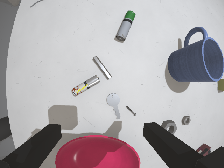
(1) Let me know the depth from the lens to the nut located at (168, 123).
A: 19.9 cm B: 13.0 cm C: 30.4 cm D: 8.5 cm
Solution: A
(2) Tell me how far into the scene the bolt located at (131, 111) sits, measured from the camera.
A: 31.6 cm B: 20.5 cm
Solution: B
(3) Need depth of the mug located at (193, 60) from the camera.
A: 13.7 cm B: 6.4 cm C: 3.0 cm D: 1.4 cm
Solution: A
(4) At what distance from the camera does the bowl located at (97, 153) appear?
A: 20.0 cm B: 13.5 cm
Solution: A
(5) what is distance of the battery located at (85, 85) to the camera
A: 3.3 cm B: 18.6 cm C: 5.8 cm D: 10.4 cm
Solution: B
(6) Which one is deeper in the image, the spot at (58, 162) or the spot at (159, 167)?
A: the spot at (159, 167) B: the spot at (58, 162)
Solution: A
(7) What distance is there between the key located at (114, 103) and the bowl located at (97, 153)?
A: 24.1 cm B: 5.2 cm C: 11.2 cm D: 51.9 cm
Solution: C
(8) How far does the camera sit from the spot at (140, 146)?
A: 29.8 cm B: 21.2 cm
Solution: B
